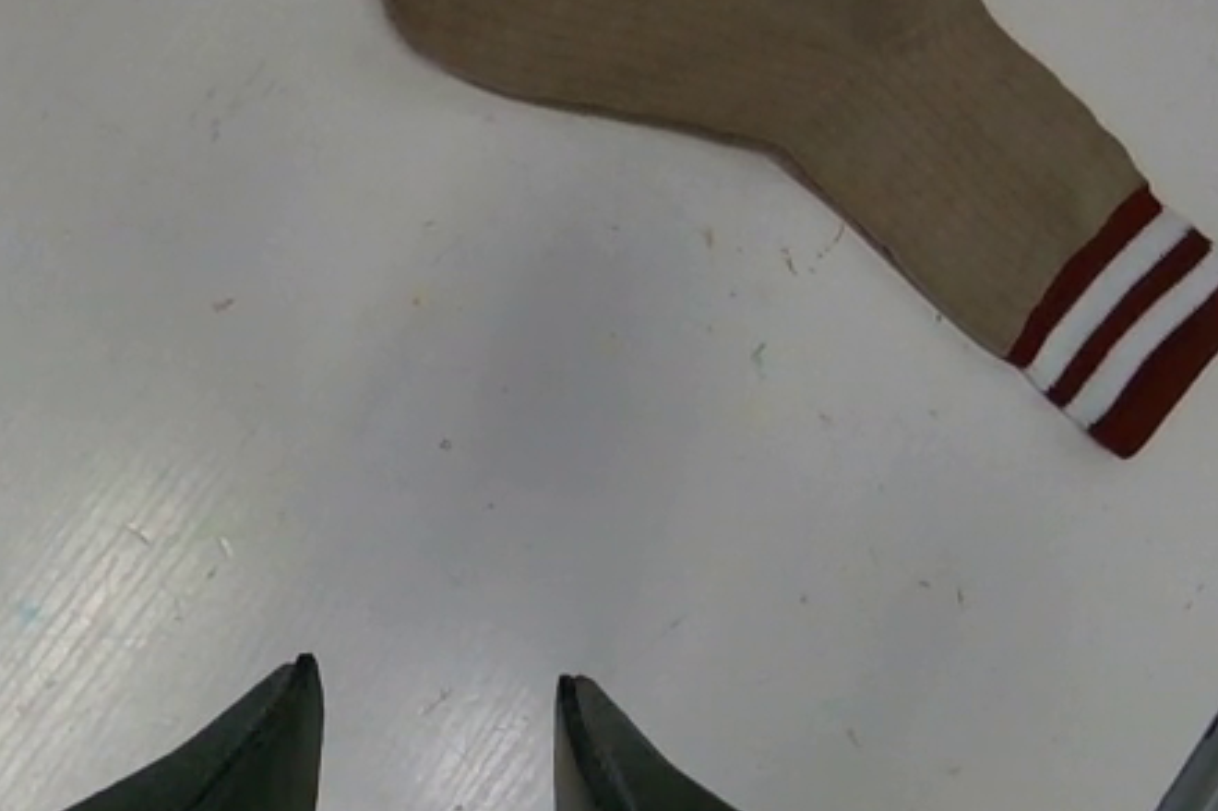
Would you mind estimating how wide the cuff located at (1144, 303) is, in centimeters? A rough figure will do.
Best guess: 7 cm.
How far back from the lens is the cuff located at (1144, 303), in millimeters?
350 mm or so.
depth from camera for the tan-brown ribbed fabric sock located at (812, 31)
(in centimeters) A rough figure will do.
Its depth is about 33 cm.
